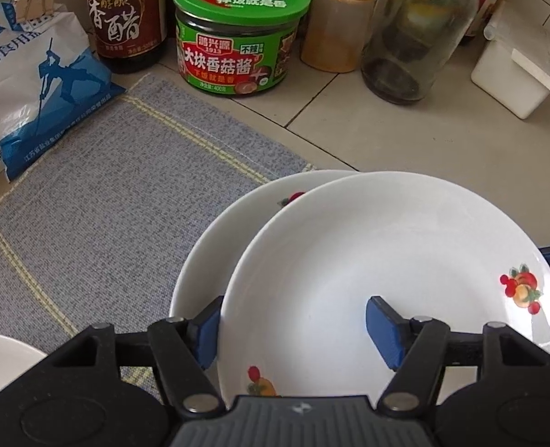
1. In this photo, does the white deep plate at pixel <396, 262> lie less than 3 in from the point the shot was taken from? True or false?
False
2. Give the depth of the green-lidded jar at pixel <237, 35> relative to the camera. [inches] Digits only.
8.0
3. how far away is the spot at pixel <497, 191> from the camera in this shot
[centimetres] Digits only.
25.2
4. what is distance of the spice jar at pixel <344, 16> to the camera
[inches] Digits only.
9.4
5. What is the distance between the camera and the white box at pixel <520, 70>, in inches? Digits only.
10.6
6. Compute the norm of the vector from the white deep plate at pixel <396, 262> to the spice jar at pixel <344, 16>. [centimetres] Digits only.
20.5
